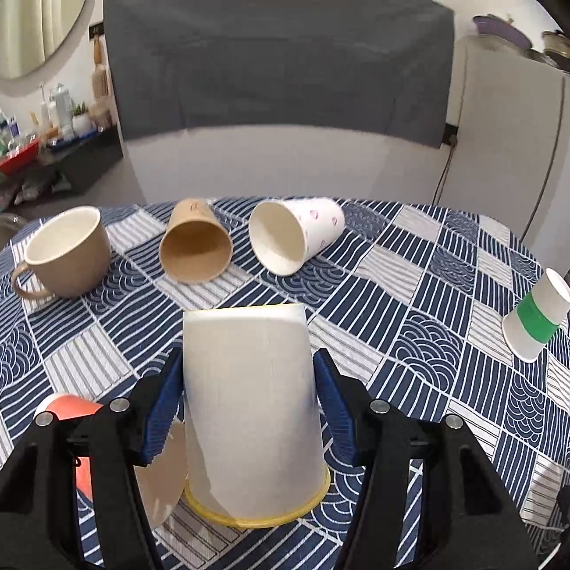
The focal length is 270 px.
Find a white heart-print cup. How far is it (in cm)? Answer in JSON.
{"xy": [293, 237], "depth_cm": 24.7}
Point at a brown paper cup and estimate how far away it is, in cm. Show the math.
Pixel: (197, 250)
Endpoints: (165, 233), (232, 253)
Size in the image = √((232 - 165)² + (253 - 233)²) = 70 px
Physical size ≈ 6.8 cm
Distance from the camera = focal length × physical size / size in the image = 270 × 6.8 / 70 = 26.2 cm
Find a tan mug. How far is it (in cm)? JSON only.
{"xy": [67, 254], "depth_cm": 21.1}
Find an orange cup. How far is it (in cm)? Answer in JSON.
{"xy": [72, 410], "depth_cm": 12.2}
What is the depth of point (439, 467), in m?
0.05
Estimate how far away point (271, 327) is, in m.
0.10
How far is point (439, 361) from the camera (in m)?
0.19
